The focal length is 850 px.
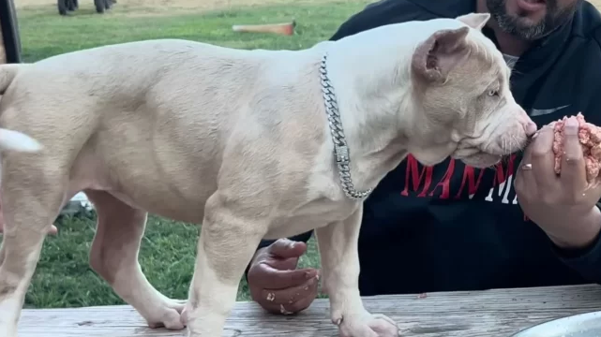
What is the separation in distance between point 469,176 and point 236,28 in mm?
3573

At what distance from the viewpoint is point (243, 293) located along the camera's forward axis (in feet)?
8.24

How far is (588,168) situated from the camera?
40.3 inches

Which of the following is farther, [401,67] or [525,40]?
[525,40]

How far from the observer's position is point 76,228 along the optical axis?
10.2 ft

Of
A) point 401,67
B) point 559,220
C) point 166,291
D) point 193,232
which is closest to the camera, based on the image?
point 401,67

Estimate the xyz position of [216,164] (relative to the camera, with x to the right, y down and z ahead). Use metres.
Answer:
(-0.10, 0.00, 0.97)

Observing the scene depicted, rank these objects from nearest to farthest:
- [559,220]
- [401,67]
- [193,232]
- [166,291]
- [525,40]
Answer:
[401,67] → [559,220] → [525,40] → [166,291] → [193,232]

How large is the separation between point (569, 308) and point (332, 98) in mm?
508

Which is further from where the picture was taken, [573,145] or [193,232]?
[193,232]

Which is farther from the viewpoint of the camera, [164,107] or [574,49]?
[574,49]

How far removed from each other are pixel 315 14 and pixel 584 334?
4.14m

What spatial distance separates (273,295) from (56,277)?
1.67 meters

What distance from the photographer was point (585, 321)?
3.27ft

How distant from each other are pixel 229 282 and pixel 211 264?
0.03 m

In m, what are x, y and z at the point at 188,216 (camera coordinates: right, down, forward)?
(-0.14, 0.06, 1.04)

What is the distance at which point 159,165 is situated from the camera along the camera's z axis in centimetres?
99

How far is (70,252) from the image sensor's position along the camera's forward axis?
9.42 ft

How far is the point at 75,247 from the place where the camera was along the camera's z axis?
2.90m

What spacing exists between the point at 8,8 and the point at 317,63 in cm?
414

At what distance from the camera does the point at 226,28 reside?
194 inches

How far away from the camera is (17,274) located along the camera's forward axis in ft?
3.30

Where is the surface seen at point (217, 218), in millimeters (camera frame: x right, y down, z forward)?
(-92, 56, 948)
